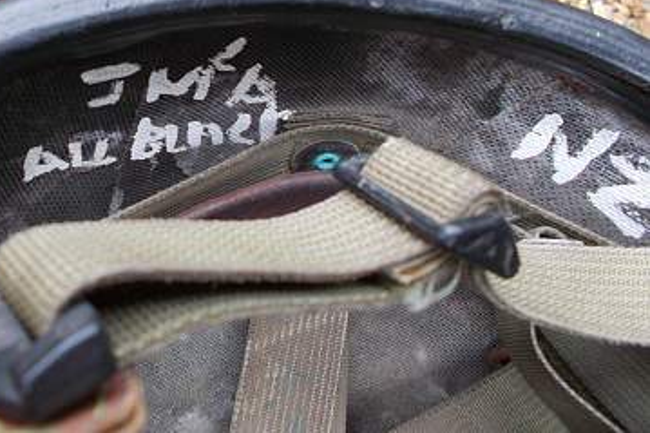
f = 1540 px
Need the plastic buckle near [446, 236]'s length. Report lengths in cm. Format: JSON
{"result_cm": 3.7}

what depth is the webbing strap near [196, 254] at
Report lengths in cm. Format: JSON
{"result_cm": 26.6}

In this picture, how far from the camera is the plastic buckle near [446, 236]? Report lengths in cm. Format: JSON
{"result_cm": 27.5}

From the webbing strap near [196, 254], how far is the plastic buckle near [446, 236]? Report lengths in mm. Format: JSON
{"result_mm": 46}

